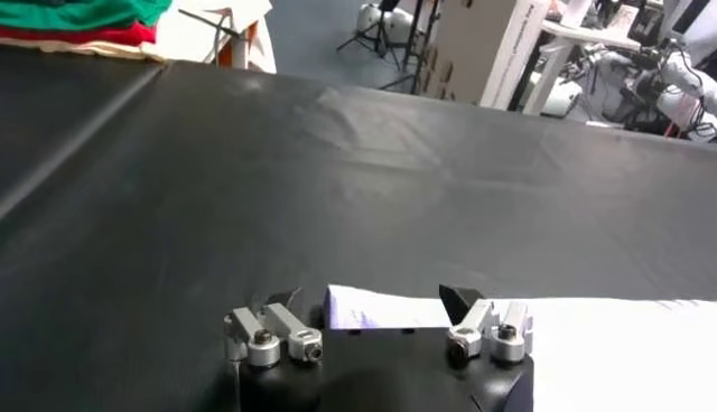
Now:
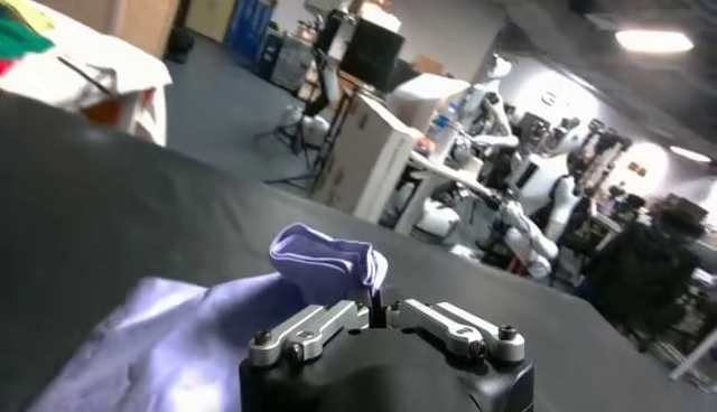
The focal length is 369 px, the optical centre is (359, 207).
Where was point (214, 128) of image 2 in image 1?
[297, 49]
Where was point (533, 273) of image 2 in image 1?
[696, 138]
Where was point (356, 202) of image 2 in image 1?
[481, 93]
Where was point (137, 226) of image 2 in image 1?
[345, 173]
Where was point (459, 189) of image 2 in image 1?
[588, 54]
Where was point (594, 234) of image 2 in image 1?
out of view
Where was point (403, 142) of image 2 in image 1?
[533, 9]
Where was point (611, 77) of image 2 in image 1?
out of view
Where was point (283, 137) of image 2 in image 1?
[366, 41]
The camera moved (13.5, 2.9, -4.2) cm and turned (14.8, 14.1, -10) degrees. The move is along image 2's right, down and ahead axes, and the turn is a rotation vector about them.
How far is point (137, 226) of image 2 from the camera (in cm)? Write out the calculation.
In image 1: (345, 173)
Lens distortion: small
Without the rotation = (345, 173) rotated by (-14.8, -14.1, 10) degrees = (249, 259)
Parallax in x = 249 − 137 = 112 px
Pixels from centre = 249 − 359 = -110 px
Depth = (focal length × move right − pixels from centre × move ahead) ÷ parallax = (369 × 13.5 − (-110) × (-4.2)) ÷ 112 = (4981.5 − 462) ÷ 112 = 4519.5 ÷ 112 = 40.4 cm
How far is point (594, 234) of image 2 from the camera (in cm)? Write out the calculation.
In image 1: out of view, so can't triangulate
Estimated depth ≈ 366.8 cm
